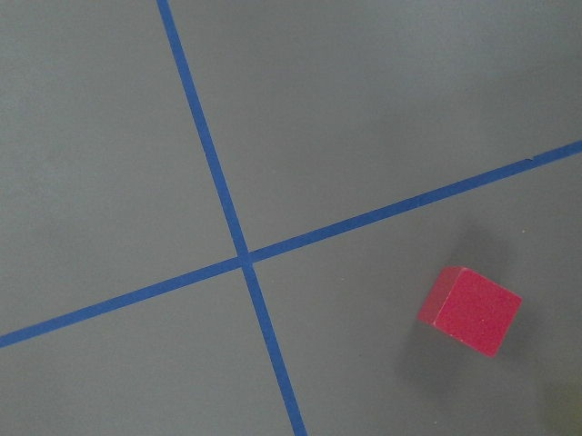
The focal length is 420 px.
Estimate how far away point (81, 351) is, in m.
0.370
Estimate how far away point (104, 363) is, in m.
0.368
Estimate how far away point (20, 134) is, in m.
0.391
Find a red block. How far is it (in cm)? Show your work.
Location: (467, 306)
Opposite edges: (455, 337), (486, 279)
Span in the image = √((486 − 455)² + (337 − 279)²) = 66 px
Actual span ≈ 5.0 cm
Depth = focal length × actual span ÷ span in the image = 420 × 5.0 ÷ 66 = 31.8 cm
